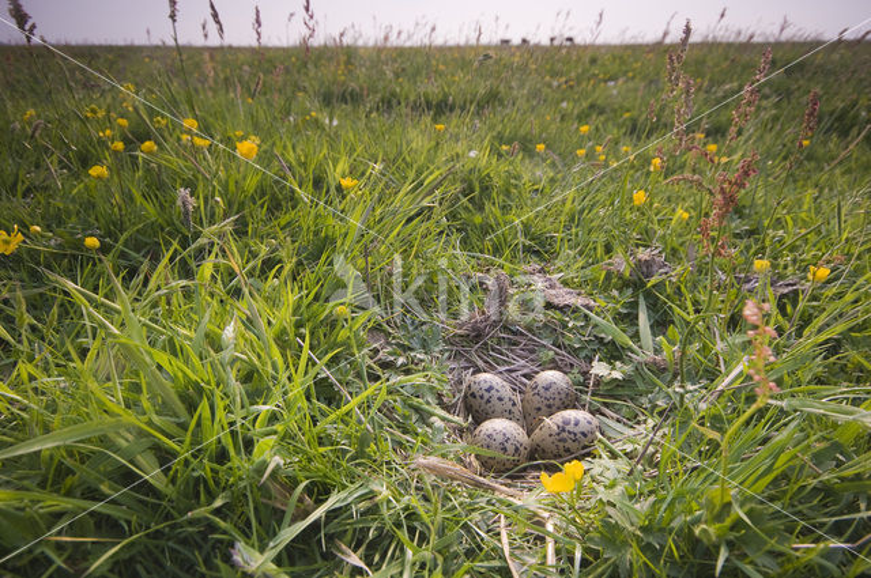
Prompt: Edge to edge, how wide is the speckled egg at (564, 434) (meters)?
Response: 0.03 m

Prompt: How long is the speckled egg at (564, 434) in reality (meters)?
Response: 0.05 m

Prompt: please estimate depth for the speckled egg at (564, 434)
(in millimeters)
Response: 326 mm

